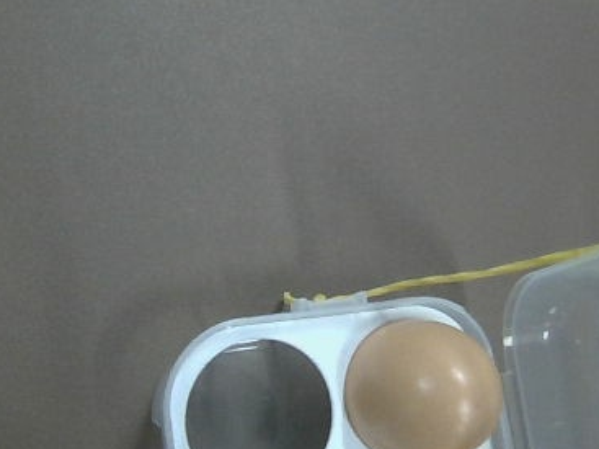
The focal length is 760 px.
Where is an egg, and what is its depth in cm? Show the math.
Location: (425, 387)
Opposite edges: (345, 394), (501, 394)
Apparent span = 501 − 345 = 156 px
Actual span ≈ 4.4 cm
Depth = focal length × actual span ÷ apparent span = 760 × 4.4 ÷ 156 = 21.4 cm
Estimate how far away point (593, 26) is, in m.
0.336
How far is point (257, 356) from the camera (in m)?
0.241
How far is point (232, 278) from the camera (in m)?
0.245
